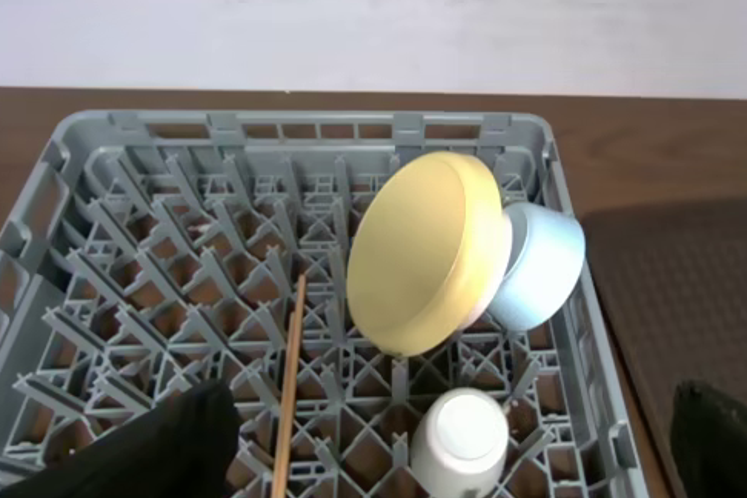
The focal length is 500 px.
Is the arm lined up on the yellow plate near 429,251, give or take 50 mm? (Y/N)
N
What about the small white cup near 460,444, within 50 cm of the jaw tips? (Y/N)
Y
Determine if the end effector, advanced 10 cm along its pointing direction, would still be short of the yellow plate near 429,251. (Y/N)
Y
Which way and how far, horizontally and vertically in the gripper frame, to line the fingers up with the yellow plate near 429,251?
left 14 mm; down 112 mm
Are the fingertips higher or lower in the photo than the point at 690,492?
higher
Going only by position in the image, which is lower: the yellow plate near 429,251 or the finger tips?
the finger tips
